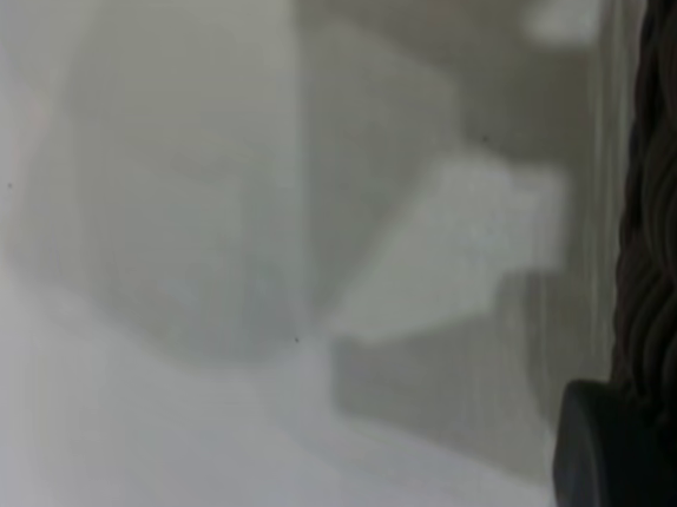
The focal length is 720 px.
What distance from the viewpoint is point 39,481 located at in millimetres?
245

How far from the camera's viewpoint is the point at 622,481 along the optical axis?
0.092 metres

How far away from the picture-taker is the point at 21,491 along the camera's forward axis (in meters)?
0.247

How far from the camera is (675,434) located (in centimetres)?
10.4

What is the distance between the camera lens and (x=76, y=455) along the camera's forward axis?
239 mm

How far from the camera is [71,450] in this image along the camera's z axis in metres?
0.239

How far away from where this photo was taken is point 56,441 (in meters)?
0.240

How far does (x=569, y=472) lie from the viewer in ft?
0.391

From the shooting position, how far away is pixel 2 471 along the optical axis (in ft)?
0.812
